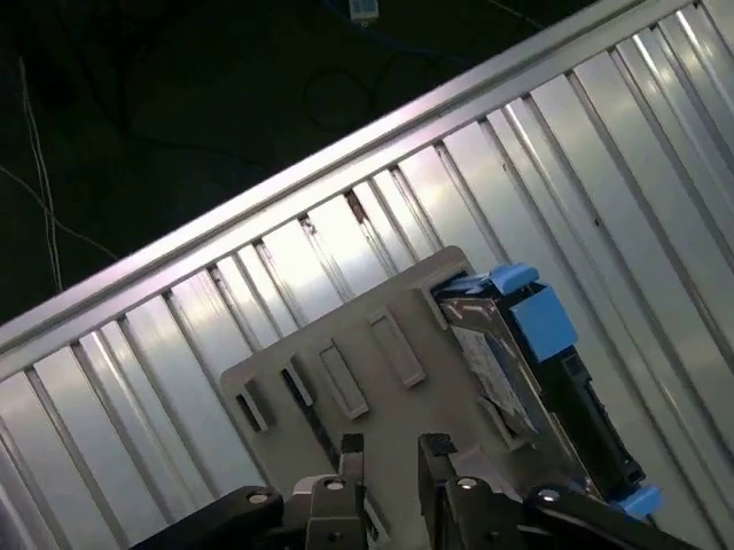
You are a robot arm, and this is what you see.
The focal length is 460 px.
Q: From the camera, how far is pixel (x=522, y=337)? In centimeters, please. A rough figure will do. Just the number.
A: 20
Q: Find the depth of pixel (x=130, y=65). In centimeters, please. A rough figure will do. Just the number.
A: 118
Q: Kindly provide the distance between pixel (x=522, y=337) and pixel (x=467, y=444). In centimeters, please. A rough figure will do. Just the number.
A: 17
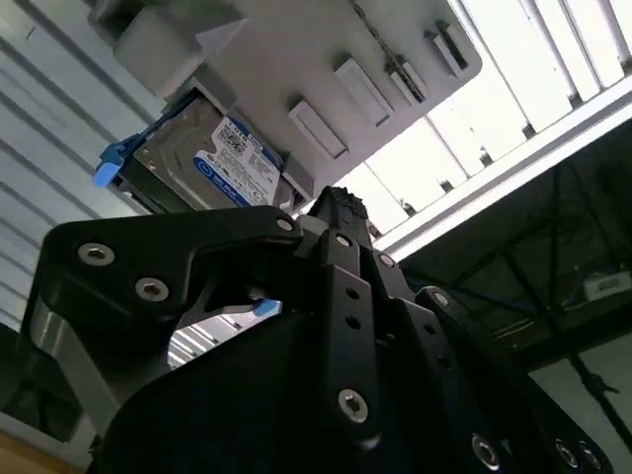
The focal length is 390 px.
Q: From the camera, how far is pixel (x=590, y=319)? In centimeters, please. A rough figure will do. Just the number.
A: 150
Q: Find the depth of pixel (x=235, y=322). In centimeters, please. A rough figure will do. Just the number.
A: 46
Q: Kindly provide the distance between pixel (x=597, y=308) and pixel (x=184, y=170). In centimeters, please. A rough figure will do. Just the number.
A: 175
